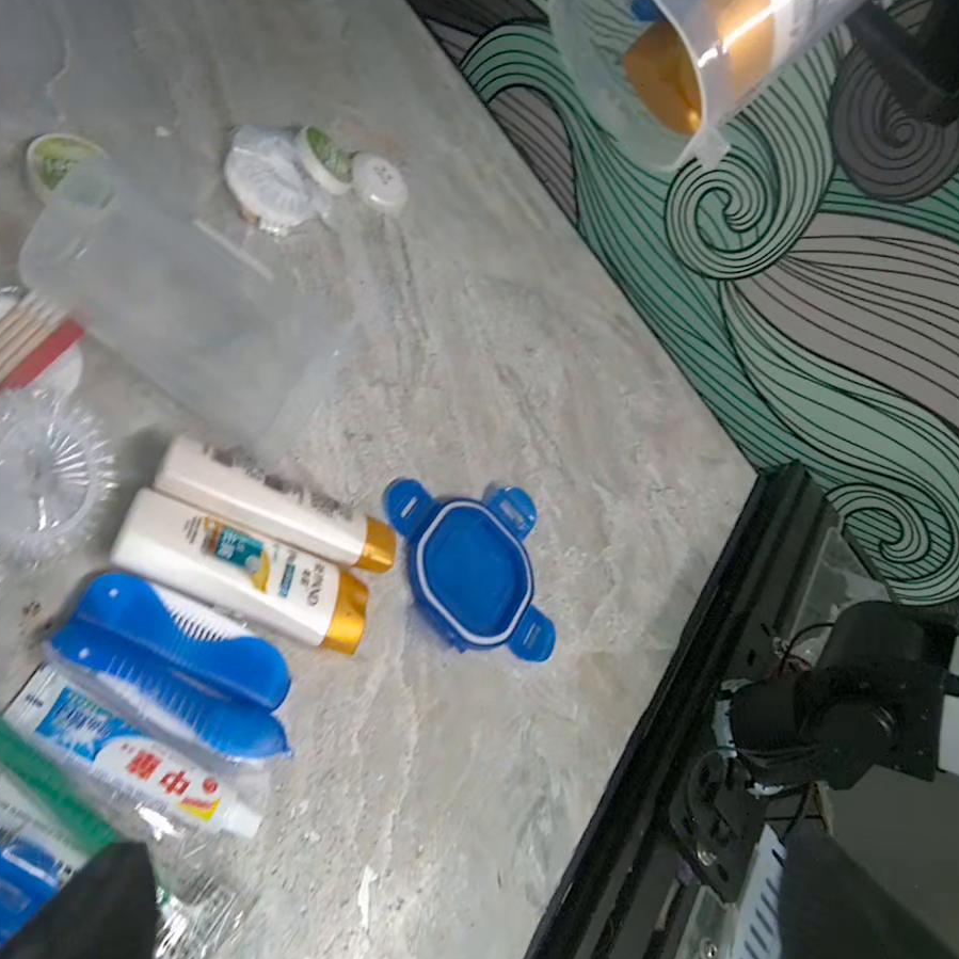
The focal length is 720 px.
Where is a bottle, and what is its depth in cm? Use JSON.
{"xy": [283, 589], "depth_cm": 33.5}
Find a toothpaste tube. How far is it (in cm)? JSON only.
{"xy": [56, 714], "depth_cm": 28.5}
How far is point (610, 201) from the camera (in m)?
0.711
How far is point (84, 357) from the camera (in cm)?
34.8
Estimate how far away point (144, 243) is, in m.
0.392
